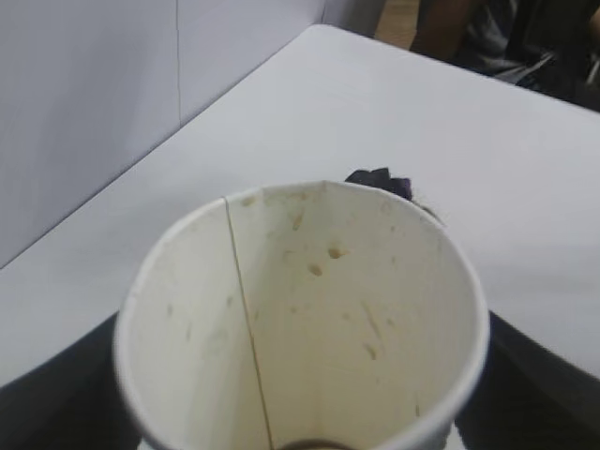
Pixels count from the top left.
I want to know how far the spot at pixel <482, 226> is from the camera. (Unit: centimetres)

50.4 centimetres

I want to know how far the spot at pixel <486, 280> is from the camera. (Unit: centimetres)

46.0 centimetres

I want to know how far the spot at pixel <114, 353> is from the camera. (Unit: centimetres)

9.0 centimetres

